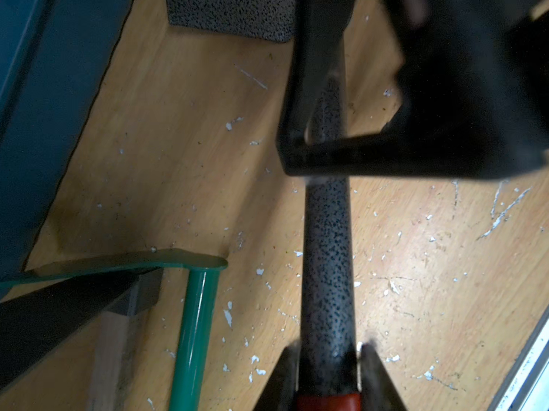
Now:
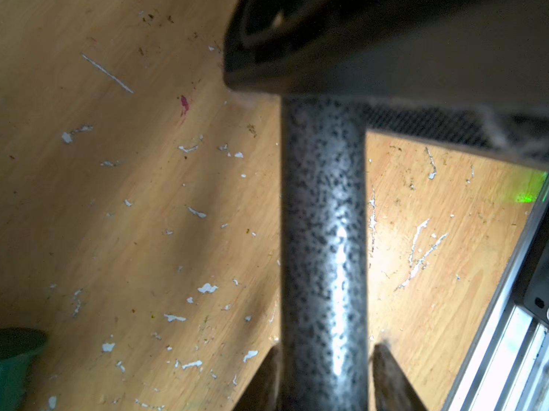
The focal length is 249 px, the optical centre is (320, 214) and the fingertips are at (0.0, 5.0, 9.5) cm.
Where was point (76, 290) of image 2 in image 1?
[239, 231]
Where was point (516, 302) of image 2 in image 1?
out of view
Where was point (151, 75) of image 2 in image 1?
[278, 74]
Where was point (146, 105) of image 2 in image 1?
[275, 96]
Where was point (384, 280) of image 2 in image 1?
[466, 230]
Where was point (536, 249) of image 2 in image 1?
out of view
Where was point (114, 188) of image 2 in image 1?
[258, 160]
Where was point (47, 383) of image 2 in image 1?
[226, 292]
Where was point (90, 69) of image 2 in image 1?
[240, 75]
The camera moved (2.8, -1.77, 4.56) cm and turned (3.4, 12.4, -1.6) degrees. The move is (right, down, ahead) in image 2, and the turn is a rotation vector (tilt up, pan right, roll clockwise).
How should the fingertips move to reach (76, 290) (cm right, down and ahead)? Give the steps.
Match in image 1: (239, 231)
Lens distortion: small
Corrected for the turn = (239, 231) rotated by (-3.4, -12.4, 1.6) degrees = (172, 245)
Shift in x = 172 - 76 = 96 px
Pixels from centre = 172 - 320 = -148 px
Depth = (focal length * move right - pixels from centre * move ahead) / shift = (249 * 2.8 - (-148) * 4.56) / 96 = (697.2 - (-674.88)) / 96 = 1372.08 / 96 = 14.3 cm
Right of the camera: about -14.1 cm
Down from the camera: about 4.1 cm
Offset = (right, down, depth) - fingertips = (-14.1, 4.1, 14.3) - (0.0, 5.0, 9.5) = (-14.1, -0.9, 4.8) cm
Would the fingertips close on that exact spot? no
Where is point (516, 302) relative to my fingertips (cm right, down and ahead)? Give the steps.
Match in image 1: out of view, so can't triangulate
Depth by eye: about 20.9 cm
Right of the camera: about 16.4 cm
Down from the camera: about 6.9 cm
Offset = (right, down, depth) - fingertips = (16.4, 6.9, 20.9) - (0.0, 5.0, 9.5) = (16.4, 1.9, 11.4) cm
Would the fingertips close on that exact spot? no
